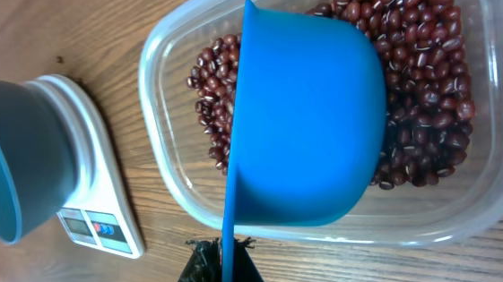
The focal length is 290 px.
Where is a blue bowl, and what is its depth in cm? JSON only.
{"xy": [8, 146], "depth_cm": 22.8}
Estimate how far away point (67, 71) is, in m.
0.325
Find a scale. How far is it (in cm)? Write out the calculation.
Pixel: (96, 215)
Opposite edges: (50, 75), (107, 251)
Span in the image = sqrt((107 - 50)**2 + (251 - 75)**2) = 185 px
Real span ~ 21.6 cm
Depth = focal length * real span / span in the image = 290 * 21.6 / 185 = 33.9 cm
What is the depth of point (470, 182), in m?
0.150
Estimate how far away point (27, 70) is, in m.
0.378
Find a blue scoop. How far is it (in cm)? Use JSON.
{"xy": [308, 121], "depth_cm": 9.9}
